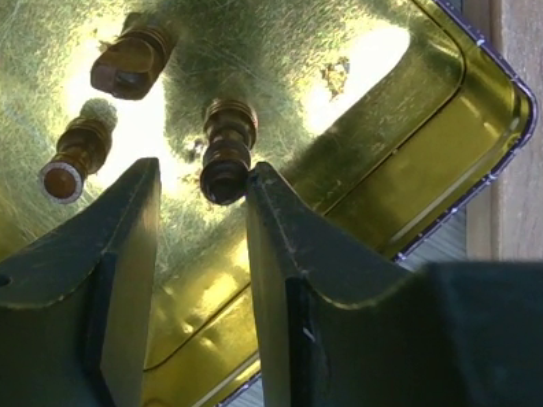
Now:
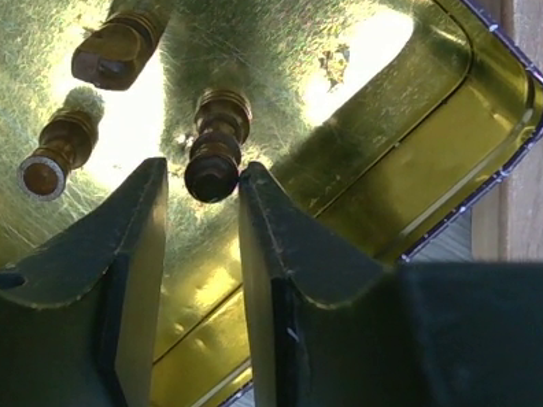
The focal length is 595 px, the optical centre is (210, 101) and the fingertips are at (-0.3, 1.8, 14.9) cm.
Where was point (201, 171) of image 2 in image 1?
[215, 175]
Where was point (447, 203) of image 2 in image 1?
[440, 205]
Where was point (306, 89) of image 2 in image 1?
[308, 99]
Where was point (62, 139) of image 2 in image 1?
[79, 146]
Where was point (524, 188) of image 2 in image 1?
[514, 192]
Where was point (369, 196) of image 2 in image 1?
[368, 200]
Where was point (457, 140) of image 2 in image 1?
[450, 147]
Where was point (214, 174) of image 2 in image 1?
[228, 177]
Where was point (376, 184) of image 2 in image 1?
[375, 188]
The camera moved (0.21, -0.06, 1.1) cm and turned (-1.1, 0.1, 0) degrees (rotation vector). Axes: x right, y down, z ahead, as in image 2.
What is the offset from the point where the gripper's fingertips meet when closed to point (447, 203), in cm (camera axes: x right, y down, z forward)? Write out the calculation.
In image 1: (440, 205)
Lens distortion: small
Without the rotation = (440, 205) rotated by (1.1, -0.1, 0) degrees = (438, 193)
Parallax in y = 193 − 203 = -10 px
Pixels from centre = 193 − 101 = 92 px
Depth = (focal length × move down − pixels from centre × move ahead) ÷ parallax = (595 × (-0.06) − 92 × 1.1) ÷ (-10) = (-35.7 − 101.2) ÷ (-10) = -136.9 ÷ (-10) = 13.7 cm
Right of the camera = (x − centre x) × depth ÷ focal length = (447 − 210) × 13.7 ÷ 595 = 5.5 cm
Down from the camera = (y − centre y) × depth ÷ focal length = (203 − 101) × 13.7 ÷ 595 = 2.3 cm
From the fingertips = (right, down, depth) − fingertips = (5.5, 2.3, 13.7) − (-0.3, 1.8, 14.9) = (5.8, 0.5, -1.2) cm
Between the fingers? no
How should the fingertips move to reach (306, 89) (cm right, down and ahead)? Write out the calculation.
In image 1: (308, 99)
Lens distortion: small
Without the rotation = (308, 99) rotated by (1.1, -0.1, 0) degrees = (307, 88)
Parallax in x = 307 − 306 = 1 px, too small to triangulate
Depth by eye ≈ 17.8 cm
Right of the camera = (x − centre x) × depth ÷ focal length = (306 − 210) × 17.8 ÷ 595 = 2.9 cm
Down from the camera = (y − centre y) × depth ÷ focal length = (89 − 101) × 17.8 ÷ 595 = -0.4 cm
From the fingertips = (right, down, depth) − fingertips = (2.9, -0.4, 17.8) − (-0.3, 1.8, 14.9) = (3.2, -2.2, 2.9) cm
Between the fingers? no
